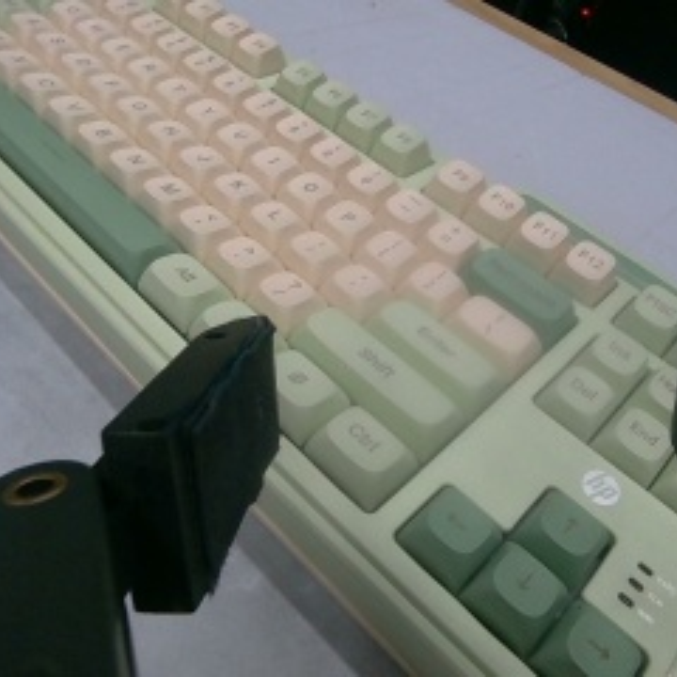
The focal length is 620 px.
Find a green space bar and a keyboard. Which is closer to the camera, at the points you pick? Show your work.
Green space bar: pixel (114, 227), depth ≈ 17.7 cm
Keyboard: pixel (210, 190), depth ≈ 20.0 cm
Depths: 17.7 < 20.0
Closer to the camera: green space bar
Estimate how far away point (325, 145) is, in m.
0.221
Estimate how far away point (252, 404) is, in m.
0.088
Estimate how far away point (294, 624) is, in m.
0.141
